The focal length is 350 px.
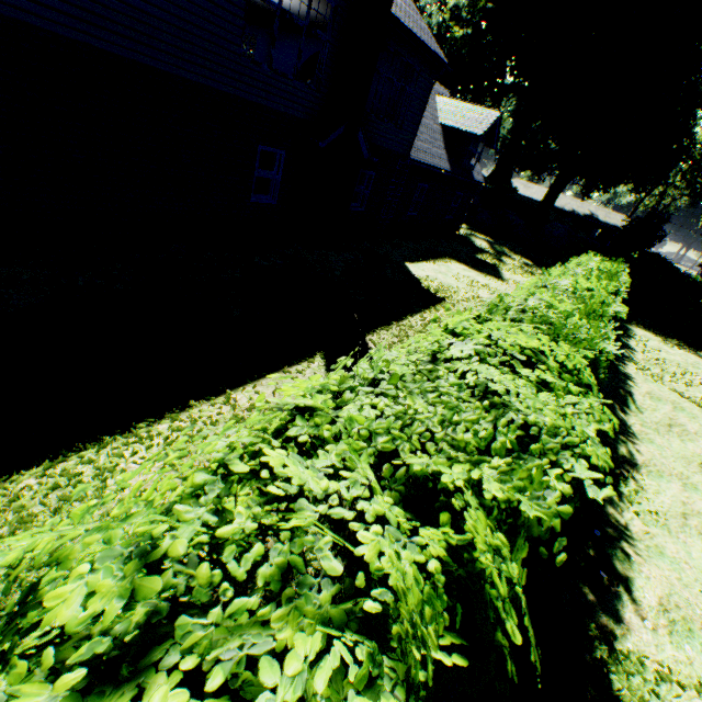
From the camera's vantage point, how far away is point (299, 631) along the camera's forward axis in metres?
1.44

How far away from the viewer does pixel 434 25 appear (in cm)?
4853

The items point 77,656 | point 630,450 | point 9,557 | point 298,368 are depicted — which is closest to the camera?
point 77,656

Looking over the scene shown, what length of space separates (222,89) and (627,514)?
41.2 ft

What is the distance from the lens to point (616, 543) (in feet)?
17.3

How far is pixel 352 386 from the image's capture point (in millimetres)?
3078

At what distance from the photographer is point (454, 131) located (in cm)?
1956

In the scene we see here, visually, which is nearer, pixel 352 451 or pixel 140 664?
pixel 140 664

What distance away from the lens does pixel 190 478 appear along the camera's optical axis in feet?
6.79

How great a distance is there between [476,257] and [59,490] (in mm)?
20518

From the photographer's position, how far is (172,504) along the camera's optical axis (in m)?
2.04

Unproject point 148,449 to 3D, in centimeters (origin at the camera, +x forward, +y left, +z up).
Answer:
(430, 248, -120)

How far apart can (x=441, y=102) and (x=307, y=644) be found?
25692 mm

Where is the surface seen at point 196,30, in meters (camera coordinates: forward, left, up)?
(7.60, 3.34, 6.95)

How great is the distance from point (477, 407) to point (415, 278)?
1115 cm

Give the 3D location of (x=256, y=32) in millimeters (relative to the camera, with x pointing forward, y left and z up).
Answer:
(18812, 5085, 17078)

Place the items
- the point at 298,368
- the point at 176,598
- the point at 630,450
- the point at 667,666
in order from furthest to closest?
the point at 630,450, the point at 298,368, the point at 667,666, the point at 176,598

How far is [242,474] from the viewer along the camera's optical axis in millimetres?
2172

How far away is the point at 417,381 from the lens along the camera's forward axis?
11.3 feet

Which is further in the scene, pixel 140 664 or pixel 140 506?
pixel 140 506

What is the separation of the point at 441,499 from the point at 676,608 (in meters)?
5.03

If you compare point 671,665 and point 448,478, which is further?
point 671,665

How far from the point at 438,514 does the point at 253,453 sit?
1348 millimetres
